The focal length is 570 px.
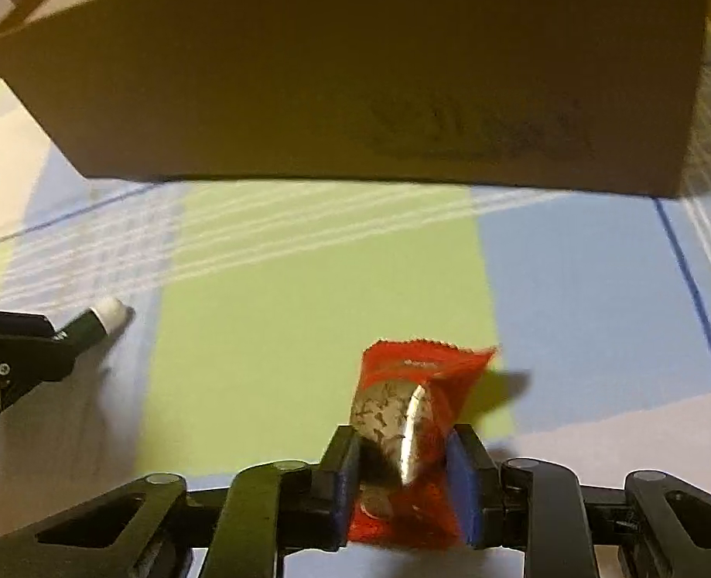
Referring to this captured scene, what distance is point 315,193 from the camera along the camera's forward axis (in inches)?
10.61

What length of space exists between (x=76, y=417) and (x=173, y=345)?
2.38 inches

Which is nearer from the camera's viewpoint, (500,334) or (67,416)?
(500,334)

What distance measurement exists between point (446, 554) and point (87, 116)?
273 millimetres

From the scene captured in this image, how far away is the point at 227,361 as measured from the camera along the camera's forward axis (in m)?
0.232

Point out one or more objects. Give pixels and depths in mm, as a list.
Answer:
- red snack packet (408, 438): 128 mm

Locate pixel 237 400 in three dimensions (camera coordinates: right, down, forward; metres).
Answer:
(-0.047, 0.043, 0.221)

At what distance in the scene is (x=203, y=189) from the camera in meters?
0.298

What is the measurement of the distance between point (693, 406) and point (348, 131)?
6.72 inches

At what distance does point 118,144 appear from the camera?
0.965ft

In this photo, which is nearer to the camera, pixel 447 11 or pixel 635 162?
pixel 447 11

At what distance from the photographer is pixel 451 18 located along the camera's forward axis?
0.171 m

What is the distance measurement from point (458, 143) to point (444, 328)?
7.4 centimetres

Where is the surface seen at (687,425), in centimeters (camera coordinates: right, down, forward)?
(10.7, 4.4, 16.1)

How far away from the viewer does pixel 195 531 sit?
88 mm

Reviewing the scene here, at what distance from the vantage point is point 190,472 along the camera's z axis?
0.209 meters

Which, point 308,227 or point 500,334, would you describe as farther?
point 308,227

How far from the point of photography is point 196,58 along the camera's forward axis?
0.221 m
